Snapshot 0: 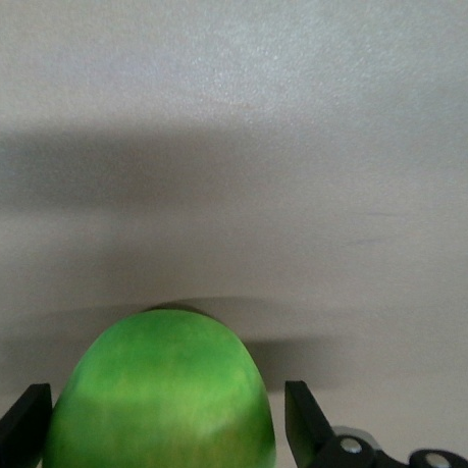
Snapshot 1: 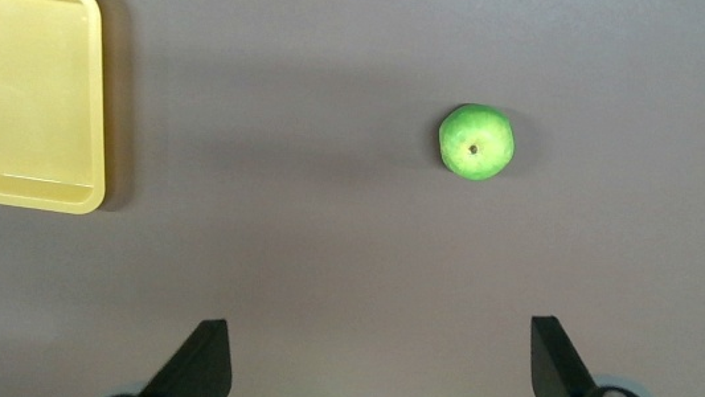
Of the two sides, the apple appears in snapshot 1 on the right.
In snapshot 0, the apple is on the left.
